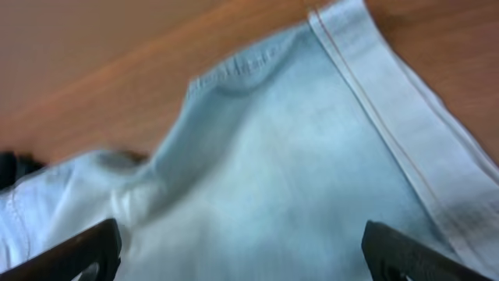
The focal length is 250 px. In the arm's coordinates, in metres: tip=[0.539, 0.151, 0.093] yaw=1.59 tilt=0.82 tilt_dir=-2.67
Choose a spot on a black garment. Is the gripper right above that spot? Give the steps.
Black garment: at (18, 165)
Going straight down, the gripper lands at: (307, 223)
Error right in the picture ≈ -0.416 m
Error up in the picture ≈ 0.073 m
Picture right, in the arm's axes = (cos(yaw), sin(yaw)) = (cos(1.59), sin(1.59)) = (-0.019, 1.000)
Picture up, in the arm's axes = (-sin(yaw), cos(yaw)) = (-1.000, -0.019)
Move = error right * picture right + error up * picture up = -0.416 * (-0.019, 1.000) + 0.073 * (-1.000, -0.019) = (-0.065, -0.417) m
Target = tip + move = (0.539, 0.151) + (-0.065, -0.417) = (0.474, -0.266) m
Distance to move = sqrt((-0.065)^2 + (-0.417)^2) = 0.422 m
Lined up (within 0.02 m)? 0.422 >= 0.02, so no
